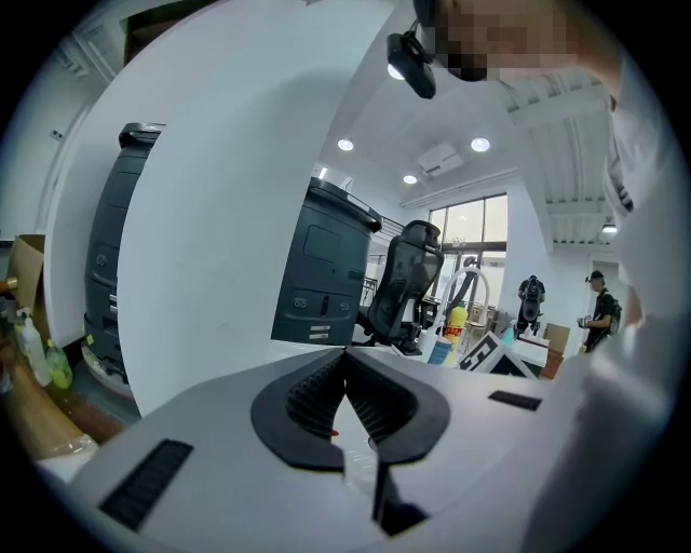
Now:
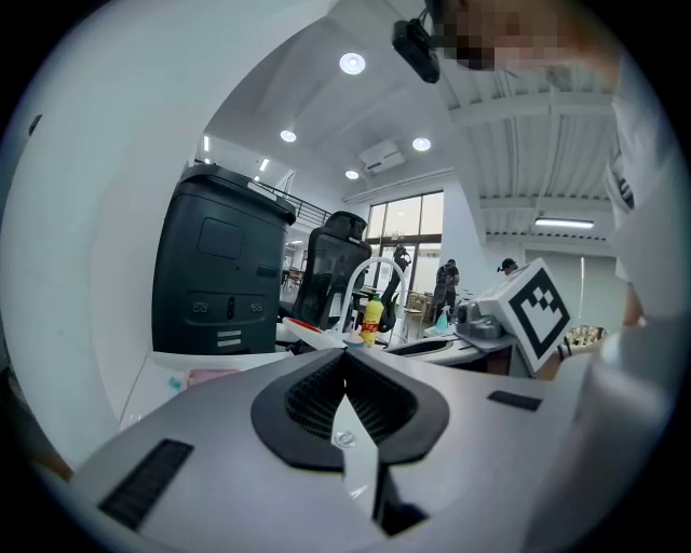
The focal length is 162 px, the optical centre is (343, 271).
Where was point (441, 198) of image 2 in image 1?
[504, 201]
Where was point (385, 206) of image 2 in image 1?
[446, 211]
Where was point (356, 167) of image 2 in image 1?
[414, 172]
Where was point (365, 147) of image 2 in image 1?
[422, 150]
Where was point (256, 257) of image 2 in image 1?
[348, 261]
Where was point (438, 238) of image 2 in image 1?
[503, 245]
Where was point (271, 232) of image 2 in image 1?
[359, 239]
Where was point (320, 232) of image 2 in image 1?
[399, 240]
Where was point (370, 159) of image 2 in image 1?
[428, 162]
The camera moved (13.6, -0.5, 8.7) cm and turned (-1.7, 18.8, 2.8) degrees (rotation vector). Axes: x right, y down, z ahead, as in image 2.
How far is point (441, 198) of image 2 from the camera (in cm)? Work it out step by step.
Same point in image 1: (504, 201)
Lens distortion: too large to triangulate
Depth by eye ≈ 470.1 cm
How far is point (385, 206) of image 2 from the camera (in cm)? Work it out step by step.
Same point in image 1: (446, 211)
Lens distortion: too large to triangulate
Depth by eye ≈ 629.9 cm
